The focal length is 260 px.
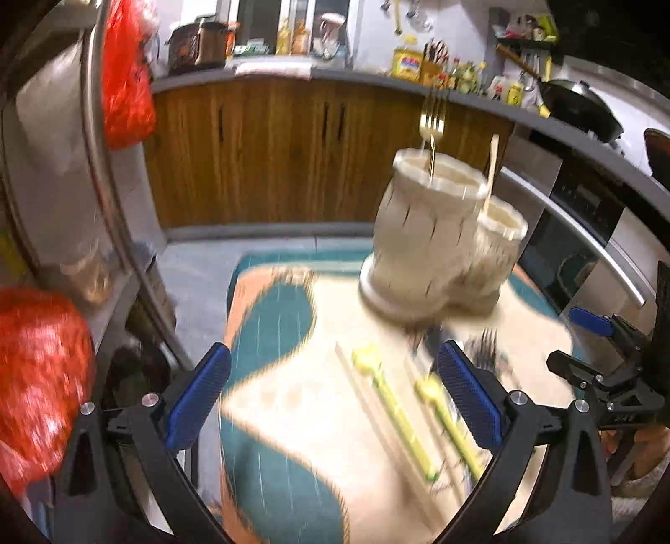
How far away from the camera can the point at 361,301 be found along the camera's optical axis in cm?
27.6

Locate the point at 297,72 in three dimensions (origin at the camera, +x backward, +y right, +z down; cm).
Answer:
(-69.1, -12.2, -71.0)

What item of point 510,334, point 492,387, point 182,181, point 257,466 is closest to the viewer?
point 492,387

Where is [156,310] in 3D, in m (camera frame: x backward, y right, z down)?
(-0.414, -0.340, 0.069)

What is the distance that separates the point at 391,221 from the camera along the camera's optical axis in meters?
0.204

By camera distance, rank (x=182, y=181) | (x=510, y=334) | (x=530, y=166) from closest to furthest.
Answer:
1. (x=510, y=334)
2. (x=530, y=166)
3. (x=182, y=181)

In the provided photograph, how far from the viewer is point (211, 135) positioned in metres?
0.818

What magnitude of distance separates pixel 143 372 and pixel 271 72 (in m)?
1.000

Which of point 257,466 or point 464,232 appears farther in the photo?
point 464,232

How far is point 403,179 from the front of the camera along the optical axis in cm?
18.2

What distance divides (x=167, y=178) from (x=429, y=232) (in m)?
1.118

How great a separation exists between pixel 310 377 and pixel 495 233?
0.213 metres

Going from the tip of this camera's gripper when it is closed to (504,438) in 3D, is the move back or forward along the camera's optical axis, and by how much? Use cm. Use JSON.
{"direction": "back", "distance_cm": 8.1}

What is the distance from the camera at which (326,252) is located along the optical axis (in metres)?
0.334

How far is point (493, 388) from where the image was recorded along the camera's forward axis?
0.233 ft

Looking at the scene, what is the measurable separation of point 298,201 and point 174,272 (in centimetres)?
63.8

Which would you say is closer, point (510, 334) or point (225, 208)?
point (510, 334)

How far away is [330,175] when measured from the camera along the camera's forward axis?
1.031m

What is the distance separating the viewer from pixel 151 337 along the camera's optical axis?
1.760 ft

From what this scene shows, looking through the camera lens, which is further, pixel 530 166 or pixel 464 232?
pixel 530 166

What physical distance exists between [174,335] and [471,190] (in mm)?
592

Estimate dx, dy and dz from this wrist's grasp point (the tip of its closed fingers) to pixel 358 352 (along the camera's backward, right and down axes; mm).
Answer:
(-98, 24, 36)

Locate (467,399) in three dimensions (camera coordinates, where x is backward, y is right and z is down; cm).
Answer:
(-7.7, 5.0, 4.6)

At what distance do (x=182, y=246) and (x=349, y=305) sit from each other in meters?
1.150

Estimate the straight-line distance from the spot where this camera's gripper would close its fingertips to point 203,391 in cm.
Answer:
7.0

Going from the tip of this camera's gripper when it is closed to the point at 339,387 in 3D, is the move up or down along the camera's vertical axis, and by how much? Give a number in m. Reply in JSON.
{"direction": "down", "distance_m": 0.060}

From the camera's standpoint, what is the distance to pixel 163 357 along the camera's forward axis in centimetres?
50.7
